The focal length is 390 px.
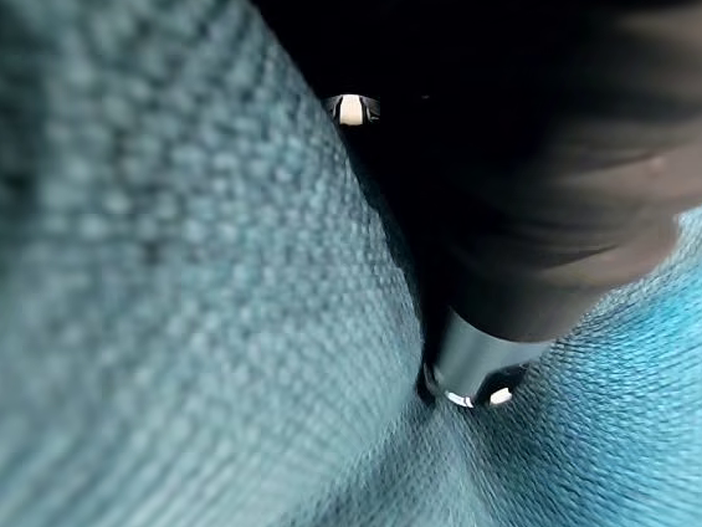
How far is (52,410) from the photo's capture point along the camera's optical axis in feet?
0.12

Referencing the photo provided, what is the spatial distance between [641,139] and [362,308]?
4.4 cm

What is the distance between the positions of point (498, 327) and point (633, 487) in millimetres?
51

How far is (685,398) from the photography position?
0.275ft

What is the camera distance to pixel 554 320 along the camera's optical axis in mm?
68

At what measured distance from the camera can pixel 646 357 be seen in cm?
8.8

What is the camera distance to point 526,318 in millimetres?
67

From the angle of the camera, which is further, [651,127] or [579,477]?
[579,477]

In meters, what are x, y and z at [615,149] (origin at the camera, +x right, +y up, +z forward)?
(0.034, 0.015, 0.052)

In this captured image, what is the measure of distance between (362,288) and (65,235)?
0.04 meters

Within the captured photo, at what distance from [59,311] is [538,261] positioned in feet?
0.21

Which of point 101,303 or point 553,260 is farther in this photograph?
point 553,260

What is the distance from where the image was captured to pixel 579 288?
67 millimetres

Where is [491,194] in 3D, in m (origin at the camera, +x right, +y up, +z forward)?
(0.022, 0.010, 0.061)

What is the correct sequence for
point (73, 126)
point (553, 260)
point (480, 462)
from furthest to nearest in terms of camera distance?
point (480, 462), point (553, 260), point (73, 126)

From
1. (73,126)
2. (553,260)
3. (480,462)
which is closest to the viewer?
(73,126)

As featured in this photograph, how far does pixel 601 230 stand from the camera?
0.198 feet

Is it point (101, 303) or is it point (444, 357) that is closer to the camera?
point (101, 303)

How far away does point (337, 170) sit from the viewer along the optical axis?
0.06 meters

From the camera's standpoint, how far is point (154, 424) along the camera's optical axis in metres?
0.04

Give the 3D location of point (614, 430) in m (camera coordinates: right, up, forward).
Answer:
(0.058, -0.037, 0.083)

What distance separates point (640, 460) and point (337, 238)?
0.267 feet

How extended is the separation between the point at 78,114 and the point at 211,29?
0.02 metres
